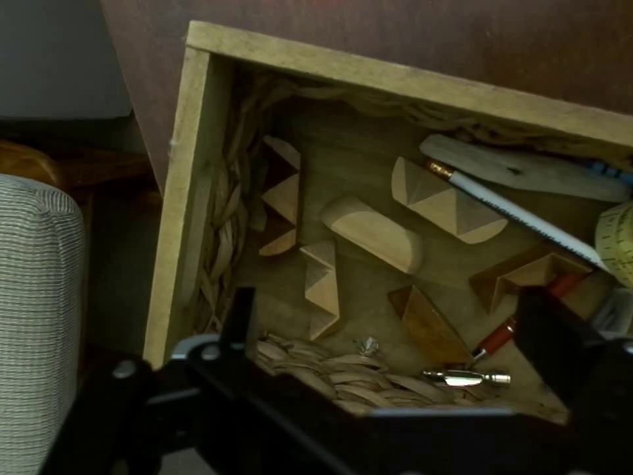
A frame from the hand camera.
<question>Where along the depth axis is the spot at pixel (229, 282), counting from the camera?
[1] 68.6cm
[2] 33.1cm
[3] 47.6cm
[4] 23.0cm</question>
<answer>2</answer>
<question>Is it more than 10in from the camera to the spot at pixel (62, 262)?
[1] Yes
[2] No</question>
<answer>1</answer>
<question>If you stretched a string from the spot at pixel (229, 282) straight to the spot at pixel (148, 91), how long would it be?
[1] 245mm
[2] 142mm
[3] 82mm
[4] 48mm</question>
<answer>2</answer>
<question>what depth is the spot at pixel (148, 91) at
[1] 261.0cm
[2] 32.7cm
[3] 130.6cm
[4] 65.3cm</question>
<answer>2</answer>
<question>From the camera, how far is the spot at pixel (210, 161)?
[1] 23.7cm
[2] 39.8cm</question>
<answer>1</answer>
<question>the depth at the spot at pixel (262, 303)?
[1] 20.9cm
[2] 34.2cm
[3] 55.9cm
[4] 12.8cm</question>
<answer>2</answer>
